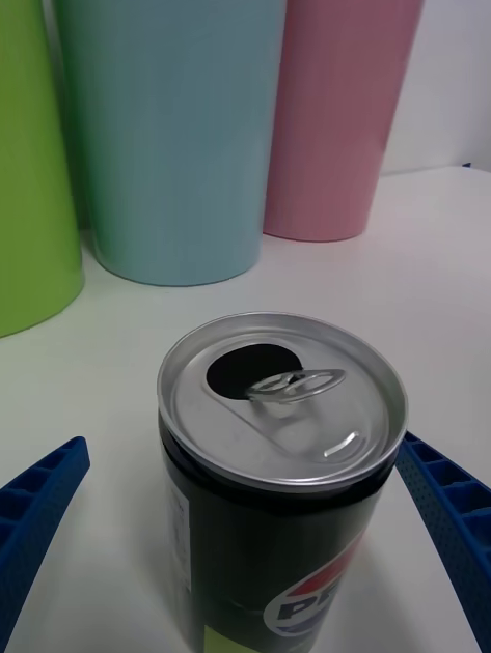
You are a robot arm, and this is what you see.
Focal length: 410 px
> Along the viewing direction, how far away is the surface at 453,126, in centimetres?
Approximately 69.9 cm.
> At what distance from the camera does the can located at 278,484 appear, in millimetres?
Approximately 69 mm.
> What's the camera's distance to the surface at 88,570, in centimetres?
Approximately 14.8 cm.
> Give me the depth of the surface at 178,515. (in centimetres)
Approximately 8.8 cm.
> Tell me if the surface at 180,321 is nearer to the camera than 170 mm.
No.
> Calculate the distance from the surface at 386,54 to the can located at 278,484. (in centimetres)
Approximately 38.1 cm.
